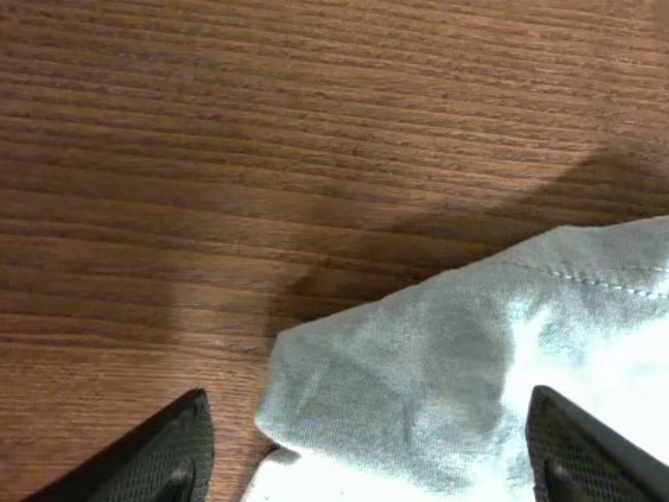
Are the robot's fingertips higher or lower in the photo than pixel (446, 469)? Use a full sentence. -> In the photo, the robot's fingertips appear higher than pixel (446, 469).
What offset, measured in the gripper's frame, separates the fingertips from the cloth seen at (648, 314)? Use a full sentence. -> The move that takes the tool tip to the cloth seen at (648, 314), in its own frame, is 0.073 m right, 0.006 m up and 0.027 m forward.
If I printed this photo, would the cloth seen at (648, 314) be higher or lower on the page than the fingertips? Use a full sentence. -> In the photo, the cloth seen at (648, 314) appears higher than the fingertips.
